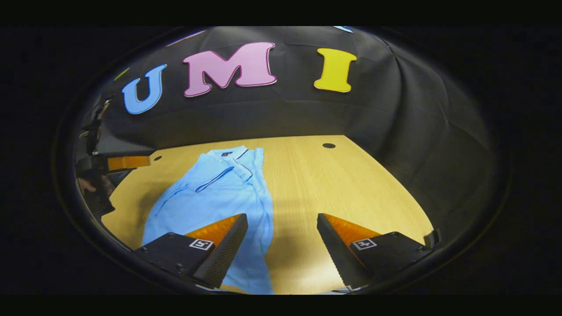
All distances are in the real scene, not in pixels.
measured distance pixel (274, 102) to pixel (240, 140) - 0.273 meters
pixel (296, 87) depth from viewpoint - 0.436 meters
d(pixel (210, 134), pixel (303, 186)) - 0.548 meters
